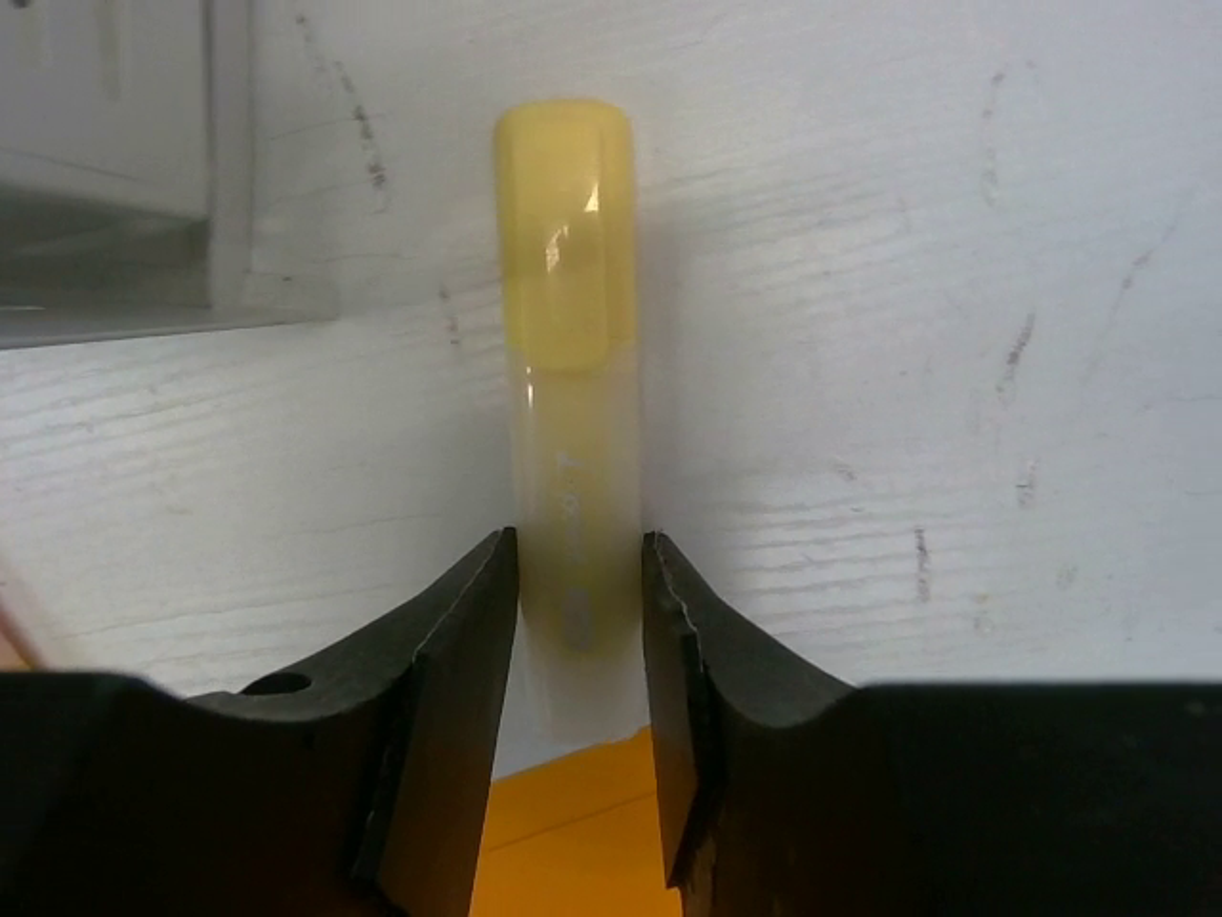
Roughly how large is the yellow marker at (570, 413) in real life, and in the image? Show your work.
True size ≈ 12.1 cm
Edges: (563, 102), (578, 738)
Size in pixels = sqrt((578 - 563)^2 + (738 - 102)^2) = 636 px
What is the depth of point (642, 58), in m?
0.132
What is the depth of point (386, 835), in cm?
6.3
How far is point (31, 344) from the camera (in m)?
0.149
